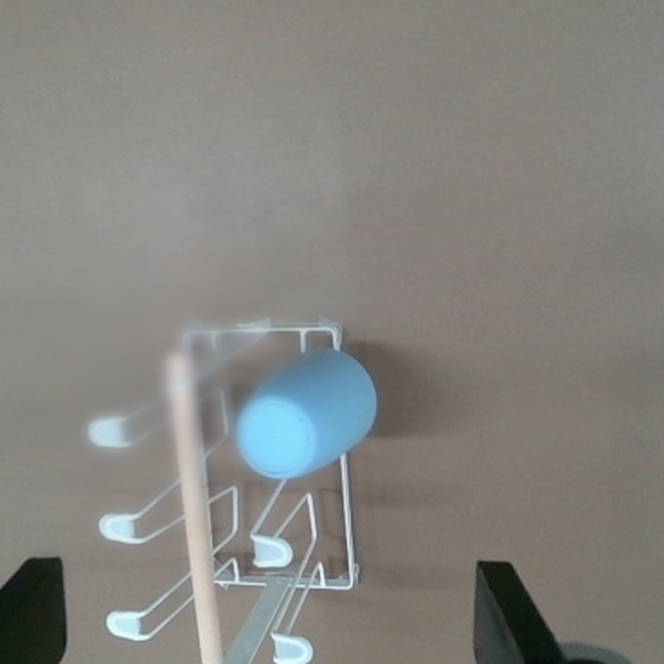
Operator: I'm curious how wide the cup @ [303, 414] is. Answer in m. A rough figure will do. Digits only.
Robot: 0.07
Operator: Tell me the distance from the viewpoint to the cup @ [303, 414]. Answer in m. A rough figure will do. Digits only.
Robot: 0.42
